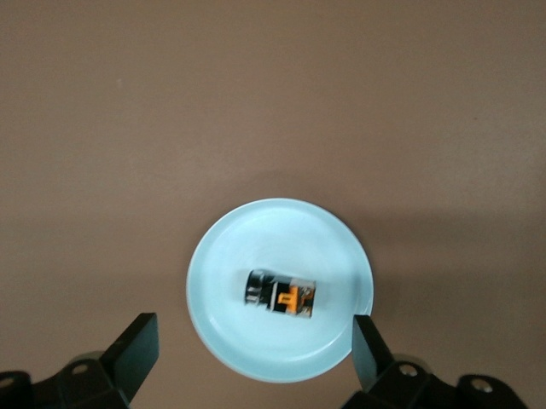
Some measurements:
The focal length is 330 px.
- farther from camera (the spot at pixel (367,374) vs the spot at pixel (504,95)): spot at pixel (504,95)
- the spot at pixel (130,114) camera range (centimeters): 35
- the spot at pixel (444,130) distance from lens (centimeters): 33
- the spot at pixel (310,345) depth estimate (centimeters): 34
- Euclidean distance the spot at pixel (504,95) to the spot at pixel (367,374) (centimeters): 32
